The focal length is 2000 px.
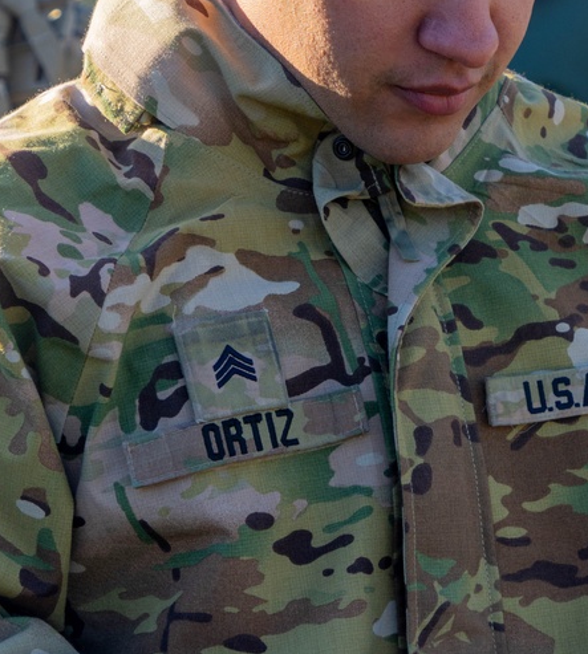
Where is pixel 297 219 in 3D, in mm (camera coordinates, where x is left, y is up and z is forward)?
(-3, 81, 1511)

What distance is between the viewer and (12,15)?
3.10m

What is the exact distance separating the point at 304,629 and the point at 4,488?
0.24m

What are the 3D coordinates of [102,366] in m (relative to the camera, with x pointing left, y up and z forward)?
(0.14, -0.03, 1.43)

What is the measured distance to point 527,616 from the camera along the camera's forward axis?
1.50 metres

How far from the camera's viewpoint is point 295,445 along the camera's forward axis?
146 centimetres

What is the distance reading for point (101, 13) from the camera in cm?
157

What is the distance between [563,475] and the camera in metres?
1.53

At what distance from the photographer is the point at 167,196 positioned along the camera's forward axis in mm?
1482

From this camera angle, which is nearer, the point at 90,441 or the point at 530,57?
the point at 90,441

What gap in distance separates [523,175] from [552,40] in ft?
6.92

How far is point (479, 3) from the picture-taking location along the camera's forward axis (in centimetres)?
141

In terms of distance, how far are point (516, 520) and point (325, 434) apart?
165 mm

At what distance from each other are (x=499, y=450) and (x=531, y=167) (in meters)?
0.24

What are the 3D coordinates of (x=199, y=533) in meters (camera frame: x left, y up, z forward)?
(0.07, -0.15, 1.44)

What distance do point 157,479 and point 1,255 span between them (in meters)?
0.19

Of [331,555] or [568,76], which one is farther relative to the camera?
[568,76]

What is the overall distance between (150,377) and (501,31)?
356 mm

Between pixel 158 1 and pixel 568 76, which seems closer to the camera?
pixel 158 1

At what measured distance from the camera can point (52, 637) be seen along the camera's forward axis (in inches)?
55.8

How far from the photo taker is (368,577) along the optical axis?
1.47 m
